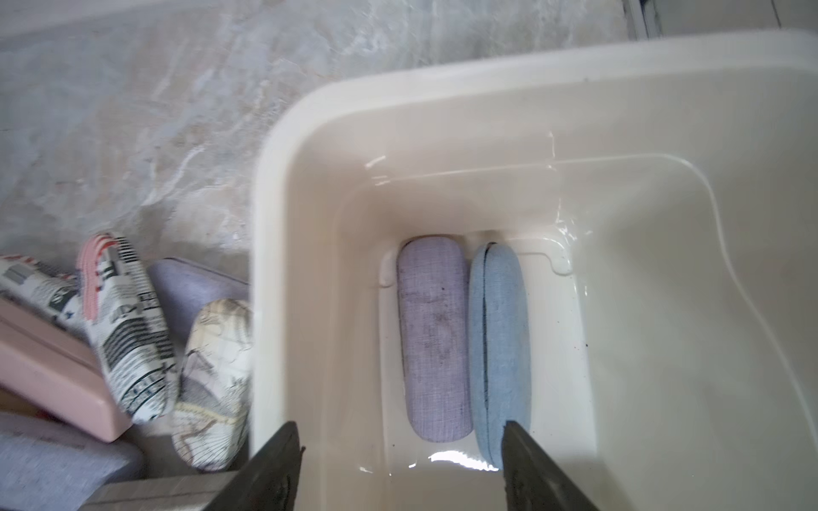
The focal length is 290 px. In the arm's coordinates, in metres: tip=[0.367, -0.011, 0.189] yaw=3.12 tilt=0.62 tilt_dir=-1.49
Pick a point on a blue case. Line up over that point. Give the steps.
Blue case: at (500, 353)
Spot straight below the gripper: (411, 366)
Error right in the picture ≈ 0.067 m
Error up in the picture ≈ 0.011 m
Picture right, in the arm's axes = (cos(yaw), sin(yaw)) = (cos(3.12), sin(3.12)) = (-1.000, 0.022)
Picture up, in the arm's axes = (-sin(yaw), cos(yaw)) = (-0.022, -1.000)
Move = error right · picture right + error up · picture up = 0.067 · (-1.000, 0.022) + 0.011 · (-0.022, -1.000) = (-0.067, -0.010) m
Goal = tip + move = (0.367, -0.011) + (-0.067, -0.010) = (0.300, -0.021) m
Length of the move = √((-0.067)² + (-0.010)²) = 0.068 m
Lined up before moving (within 0.02 m)? 0.068 ≥ 0.02, so no
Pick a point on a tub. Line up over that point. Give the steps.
Tub: at (261, 283)
Spot straight below the gripper: (411, 366)
Error right in the picture ≈ -0.051 m
Error up in the picture ≈ 0.047 m
Picture right, in the arm's axes = (cos(yaw), sin(yaw)) = (cos(3.12), sin(3.12)) = (-1.000, 0.022)
Picture up, in the arm's axes = (-sin(yaw), cos(yaw)) = (-0.022, -1.000)
Move = error right · picture right + error up · picture up = -0.051 · (-1.000, 0.022) + 0.047 · (-0.022, -1.000) = (0.050, -0.048) m
Goal = tip + move = (0.367, -0.011) + (0.050, -0.048) = (0.417, -0.059) m
Length of the move = √(0.050² + (-0.048)²) = 0.069 m
Lined up before moving (within 0.02 m)? 0.069 ≥ 0.02, so no
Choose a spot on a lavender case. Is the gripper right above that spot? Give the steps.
Lavender case: at (432, 340)
Spot straight below the gripper: (411, 366)
Error right in the picture ≈ 0.017 m
Error up in the picture ≈ 0.019 m
Picture right, in the arm's axes = (cos(yaw), sin(yaw)) = (cos(3.12), sin(3.12)) = (-1.000, 0.022)
Picture up, in the arm's axes = (-sin(yaw), cos(yaw)) = (-0.022, -1.000)
Move = error right · picture right + error up · picture up = 0.017 · (-1.000, 0.022) + 0.019 · (-0.022, -1.000) = (-0.017, -0.019) m
Goal = tip + move = (0.367, -0.011) + (-0.017, -0.019) = (0.350, -0.030) m
Length of the move = √((-0.017)² + (-0.019)²) = 0.025 m
Lined up (within 0.02 m)? 0.025 ≥ 0.02, so no
